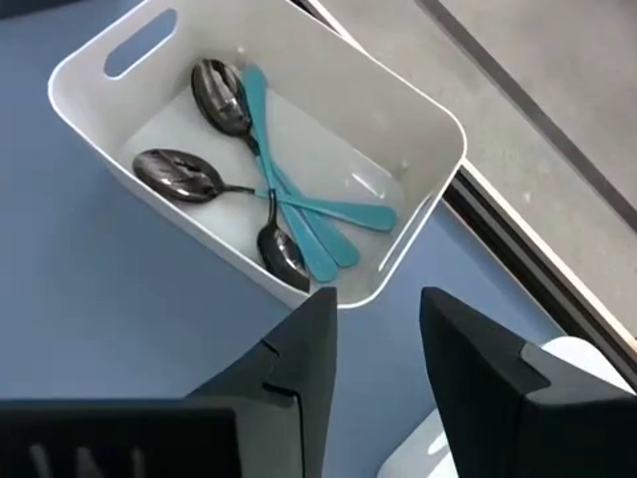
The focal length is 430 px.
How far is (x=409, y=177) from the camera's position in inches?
12.03

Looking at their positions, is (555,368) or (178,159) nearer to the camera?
(555,368)

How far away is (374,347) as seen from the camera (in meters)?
0.276

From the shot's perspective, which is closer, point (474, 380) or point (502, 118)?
point (474, 380)

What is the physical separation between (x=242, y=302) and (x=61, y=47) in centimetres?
22.4

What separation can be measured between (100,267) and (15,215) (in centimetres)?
6.0

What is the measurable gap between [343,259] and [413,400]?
10.0cm

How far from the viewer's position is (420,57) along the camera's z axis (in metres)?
1.459

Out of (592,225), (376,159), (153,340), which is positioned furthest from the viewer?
(592,225)

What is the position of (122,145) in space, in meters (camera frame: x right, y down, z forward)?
(-0.129, -0.062, 0.294)

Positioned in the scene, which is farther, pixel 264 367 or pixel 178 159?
pixel 178 159

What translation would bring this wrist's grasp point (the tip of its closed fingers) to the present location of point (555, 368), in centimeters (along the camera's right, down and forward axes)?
(1.8, 0.1, -4.4)

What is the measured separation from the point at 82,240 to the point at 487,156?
131.4cm

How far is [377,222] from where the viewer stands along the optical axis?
294mm

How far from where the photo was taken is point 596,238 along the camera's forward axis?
1312 millimetres

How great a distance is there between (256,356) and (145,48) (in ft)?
1.059

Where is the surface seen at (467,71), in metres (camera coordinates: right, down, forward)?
(0.522, -0.587, 1.472)

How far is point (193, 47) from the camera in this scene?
28.9 cm

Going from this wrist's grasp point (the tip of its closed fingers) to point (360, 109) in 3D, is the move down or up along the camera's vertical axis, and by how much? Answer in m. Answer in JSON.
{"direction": "up", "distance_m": 0.104}

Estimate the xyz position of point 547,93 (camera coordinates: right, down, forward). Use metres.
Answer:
(0.824, -0.524, 1.492)

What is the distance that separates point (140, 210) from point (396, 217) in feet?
0.551

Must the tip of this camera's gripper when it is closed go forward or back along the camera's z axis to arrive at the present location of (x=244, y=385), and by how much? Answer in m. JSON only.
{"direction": "back", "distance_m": 0.047}

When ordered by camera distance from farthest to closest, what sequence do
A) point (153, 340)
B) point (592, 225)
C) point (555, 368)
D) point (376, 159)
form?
point (592, 225) → point (376, 159) → point (153, 340) → point (555, 368)

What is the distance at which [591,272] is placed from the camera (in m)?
1.266

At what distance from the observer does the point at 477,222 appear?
310 mm

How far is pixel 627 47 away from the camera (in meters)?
1.639

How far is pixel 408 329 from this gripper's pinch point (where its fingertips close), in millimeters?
184
